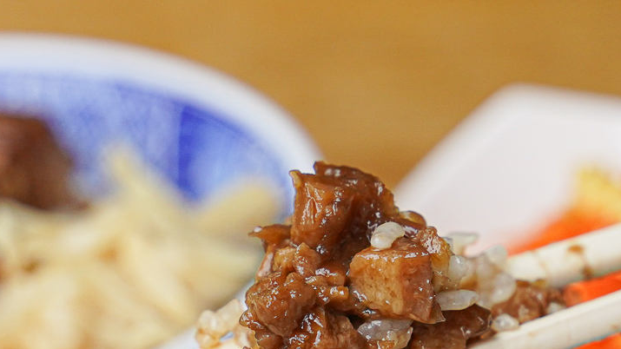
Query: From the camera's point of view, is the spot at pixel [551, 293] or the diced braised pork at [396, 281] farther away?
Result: The spot at pixel [551, 293].
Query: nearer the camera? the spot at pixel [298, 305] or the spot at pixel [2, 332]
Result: The spot at pixel [298, 305].
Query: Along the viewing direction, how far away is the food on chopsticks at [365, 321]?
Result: About 5.9 inches.
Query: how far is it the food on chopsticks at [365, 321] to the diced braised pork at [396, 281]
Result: About 0.3 inches.
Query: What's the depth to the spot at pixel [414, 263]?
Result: About 5.7 inches.
